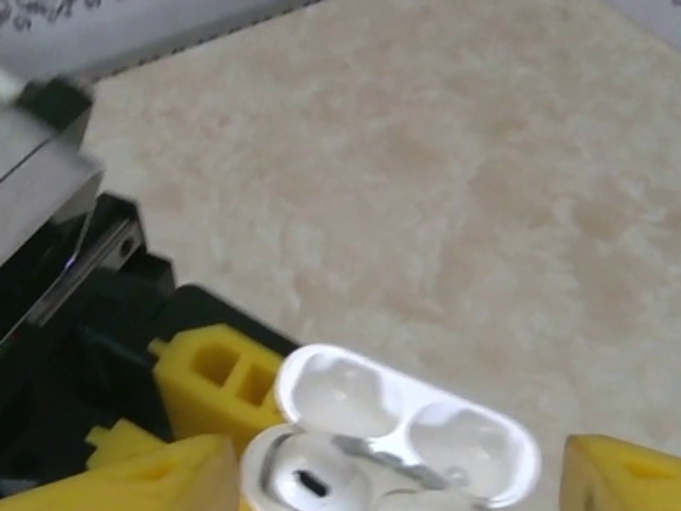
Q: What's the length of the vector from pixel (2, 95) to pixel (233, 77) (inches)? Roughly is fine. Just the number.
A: 19
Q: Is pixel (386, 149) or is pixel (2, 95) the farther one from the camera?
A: pixel (386, 149)
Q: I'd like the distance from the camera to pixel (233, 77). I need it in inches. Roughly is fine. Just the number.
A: 23
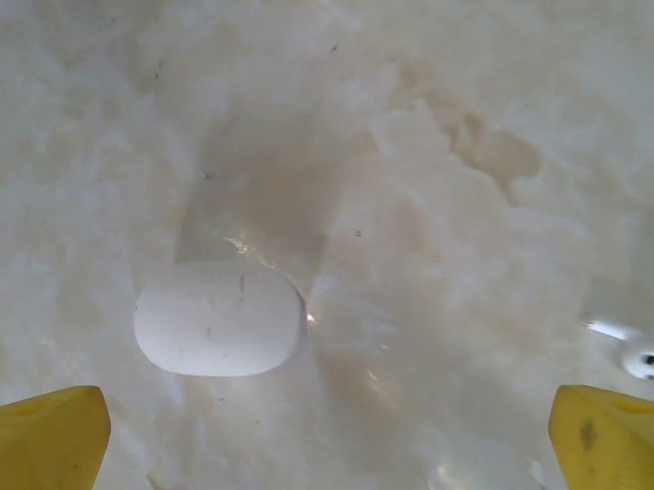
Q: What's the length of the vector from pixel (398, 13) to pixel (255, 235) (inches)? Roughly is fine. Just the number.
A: 5
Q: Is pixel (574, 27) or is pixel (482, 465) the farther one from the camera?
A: pixel (574, 27)
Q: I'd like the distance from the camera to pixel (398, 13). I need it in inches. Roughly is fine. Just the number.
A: 8
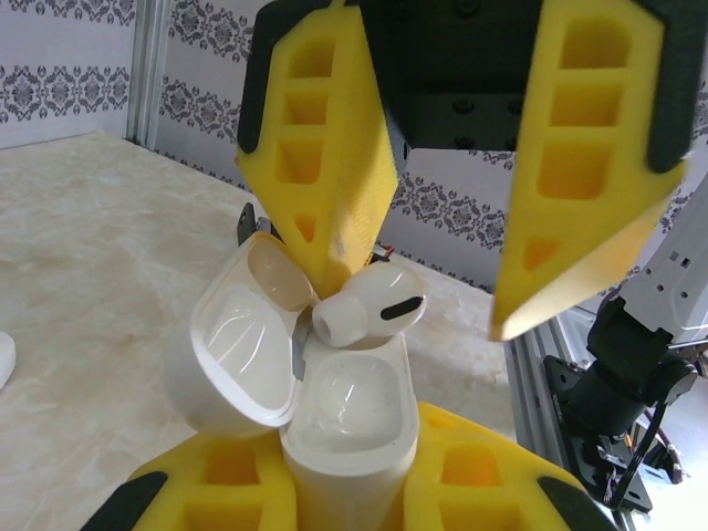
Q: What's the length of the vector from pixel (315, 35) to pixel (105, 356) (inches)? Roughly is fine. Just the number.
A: 13
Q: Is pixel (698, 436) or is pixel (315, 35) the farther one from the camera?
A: pixel (698, 436)
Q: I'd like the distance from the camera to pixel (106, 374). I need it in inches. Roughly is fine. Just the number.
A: 13
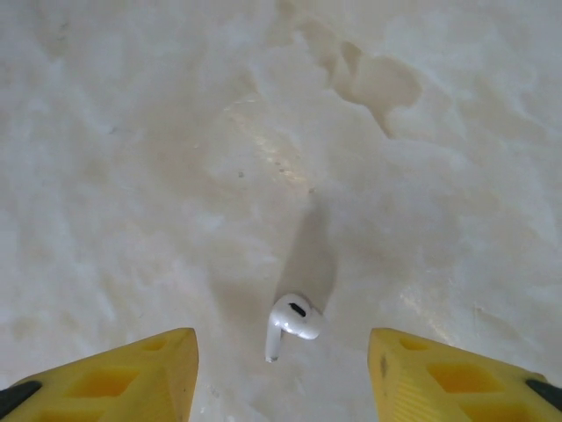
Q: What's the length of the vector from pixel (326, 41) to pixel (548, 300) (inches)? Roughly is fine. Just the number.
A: 6
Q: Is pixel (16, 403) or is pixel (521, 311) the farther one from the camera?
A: pixel (521, 311)
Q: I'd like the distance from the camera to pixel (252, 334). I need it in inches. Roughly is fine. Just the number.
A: 6
